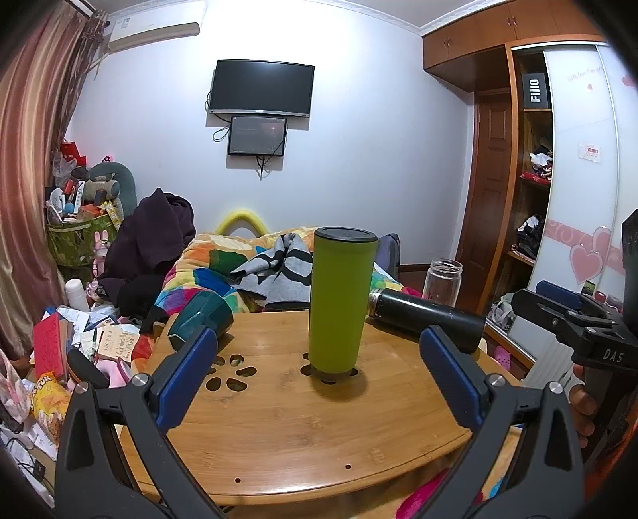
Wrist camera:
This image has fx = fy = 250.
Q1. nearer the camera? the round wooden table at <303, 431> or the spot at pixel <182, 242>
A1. The round wooden table at <303, 431>.

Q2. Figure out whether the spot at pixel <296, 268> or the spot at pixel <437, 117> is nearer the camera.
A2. The spot at pixel <296, 268>.

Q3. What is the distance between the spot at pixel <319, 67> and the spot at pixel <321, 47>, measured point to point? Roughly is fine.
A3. Approximately 21 cm.

